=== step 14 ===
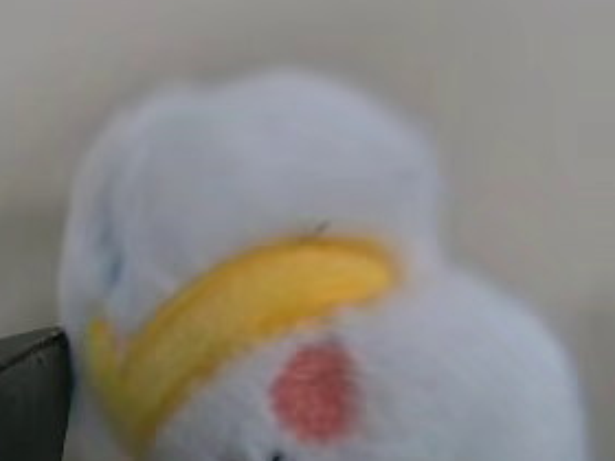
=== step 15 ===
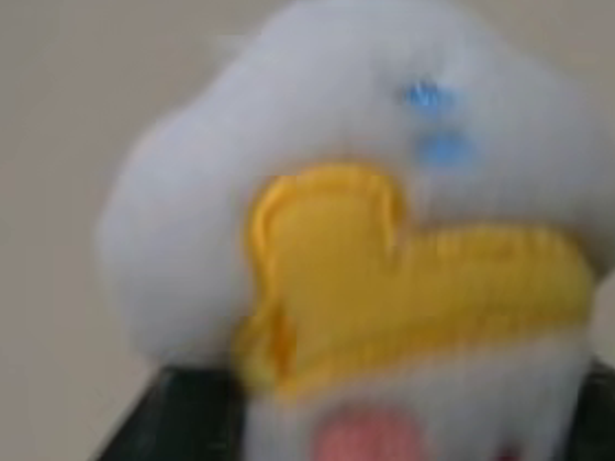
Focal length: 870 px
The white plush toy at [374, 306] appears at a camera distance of seven centimetres.
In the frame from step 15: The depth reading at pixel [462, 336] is seven centimetres.
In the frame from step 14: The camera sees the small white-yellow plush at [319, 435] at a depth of nine centimetres.
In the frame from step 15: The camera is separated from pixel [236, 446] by seven centimetres.
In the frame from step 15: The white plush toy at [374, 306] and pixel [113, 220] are three centimetres apart.
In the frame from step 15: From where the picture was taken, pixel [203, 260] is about eight centimetres away.
